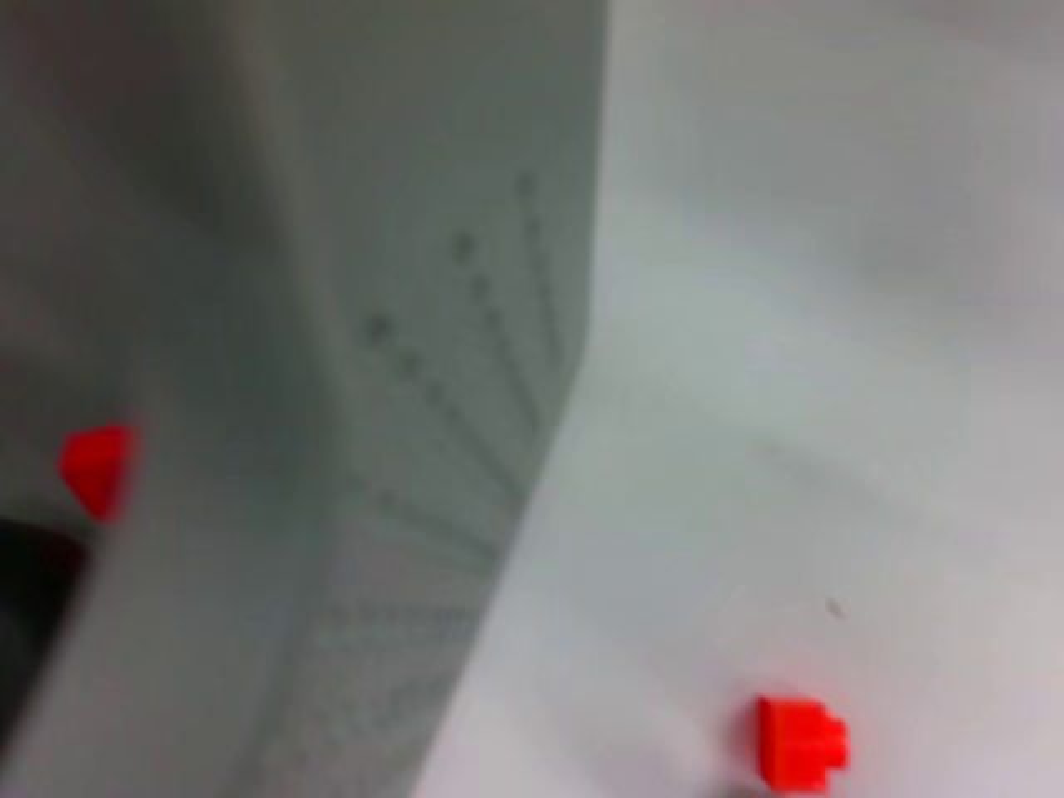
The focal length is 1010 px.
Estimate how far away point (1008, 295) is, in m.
0.199
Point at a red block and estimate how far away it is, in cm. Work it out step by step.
Location: (798, 742)
Opposite edges: (757, 744), (850, 744)
Span in pixels = 850 - 757 = 93 px
Physical span: about 1.6 cm
Depth = focal length * physical span / span in pixels = 1010 * 1.6 / 93 = 17.4 cm
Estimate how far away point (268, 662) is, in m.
0.044
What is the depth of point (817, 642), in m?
0.191
